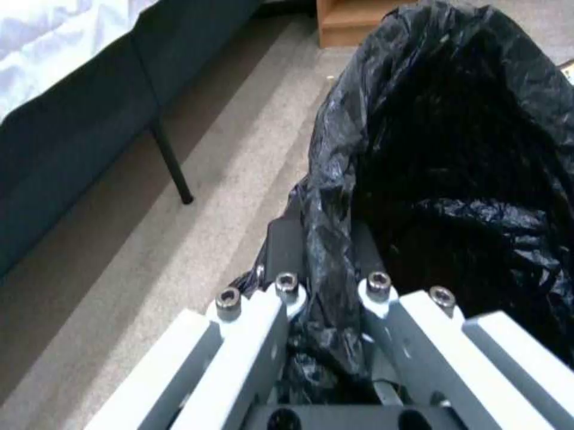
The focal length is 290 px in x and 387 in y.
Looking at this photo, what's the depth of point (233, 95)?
1.024 m
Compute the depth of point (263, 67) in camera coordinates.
1.106 m
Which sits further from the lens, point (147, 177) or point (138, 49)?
point (147, 177)
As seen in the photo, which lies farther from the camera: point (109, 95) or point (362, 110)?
point (109, 95)
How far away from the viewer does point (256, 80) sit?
1.051 m
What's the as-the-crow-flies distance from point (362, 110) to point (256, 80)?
0.998 m
